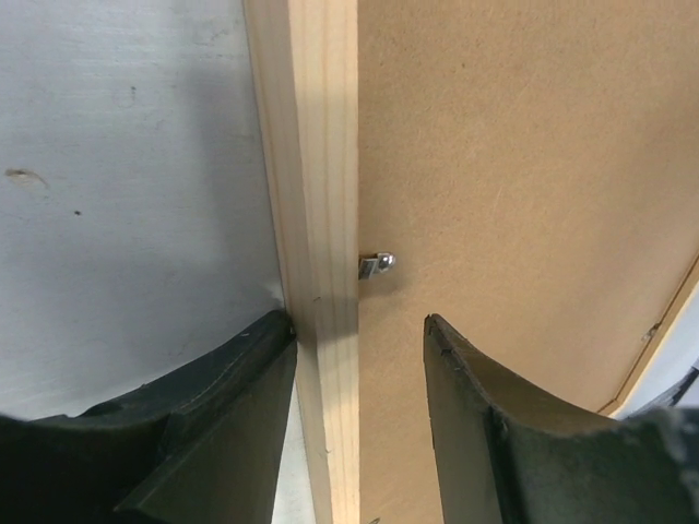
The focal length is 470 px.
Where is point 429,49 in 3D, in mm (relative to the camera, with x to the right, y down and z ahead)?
(20, -54, 119)

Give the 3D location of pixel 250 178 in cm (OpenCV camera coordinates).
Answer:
(-2.4, -2.1, 11.9)

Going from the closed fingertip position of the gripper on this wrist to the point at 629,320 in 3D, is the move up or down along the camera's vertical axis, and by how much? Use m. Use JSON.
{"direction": "down", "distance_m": 0.025}

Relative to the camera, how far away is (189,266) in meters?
0.124

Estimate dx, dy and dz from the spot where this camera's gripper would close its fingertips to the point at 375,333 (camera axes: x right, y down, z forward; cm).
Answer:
(0.7, 0.7, 2.2)

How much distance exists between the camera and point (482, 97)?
138 mm

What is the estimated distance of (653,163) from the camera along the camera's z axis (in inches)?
8.78

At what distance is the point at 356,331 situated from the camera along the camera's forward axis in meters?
0.145

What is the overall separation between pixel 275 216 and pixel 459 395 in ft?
0.225

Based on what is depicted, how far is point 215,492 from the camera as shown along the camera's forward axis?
0.260 feet

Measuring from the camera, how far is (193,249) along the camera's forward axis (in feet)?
0.398

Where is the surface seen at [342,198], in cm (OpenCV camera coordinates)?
(-0.2, -1.6, 11.6)

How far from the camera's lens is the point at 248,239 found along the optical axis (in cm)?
12.9

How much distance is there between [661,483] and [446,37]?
115 millimetres

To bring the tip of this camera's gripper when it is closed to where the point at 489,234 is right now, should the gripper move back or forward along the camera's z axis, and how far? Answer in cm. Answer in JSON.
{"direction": "forward", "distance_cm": 3.0}

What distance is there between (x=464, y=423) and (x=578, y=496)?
3.6 centimetres

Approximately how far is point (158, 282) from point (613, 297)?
0.913 feet

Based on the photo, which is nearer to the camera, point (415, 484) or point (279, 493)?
point (279, 493)

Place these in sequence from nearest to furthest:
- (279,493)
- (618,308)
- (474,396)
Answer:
1. (474,396)
2. (279,493)
3. (618,308)

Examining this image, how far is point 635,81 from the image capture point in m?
0.175

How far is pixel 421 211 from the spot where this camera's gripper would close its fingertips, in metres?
0.041

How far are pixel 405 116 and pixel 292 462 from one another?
0.495ft

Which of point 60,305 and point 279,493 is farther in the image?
point 279,493

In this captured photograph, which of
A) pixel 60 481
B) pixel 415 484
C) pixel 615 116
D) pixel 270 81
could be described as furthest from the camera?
pixel 415 484

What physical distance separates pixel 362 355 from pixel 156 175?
3.88 inches

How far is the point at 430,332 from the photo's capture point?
0.128 m

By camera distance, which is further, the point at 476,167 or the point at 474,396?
the point at 476,167
